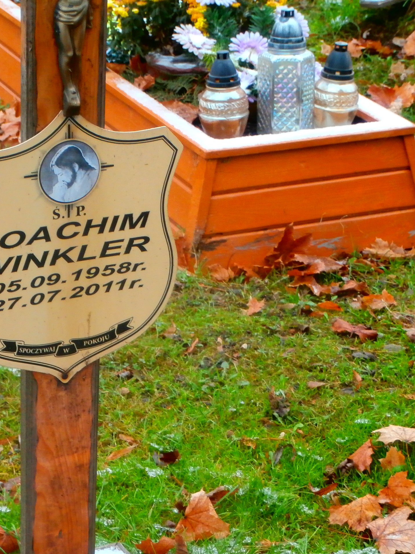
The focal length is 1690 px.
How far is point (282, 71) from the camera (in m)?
3.663
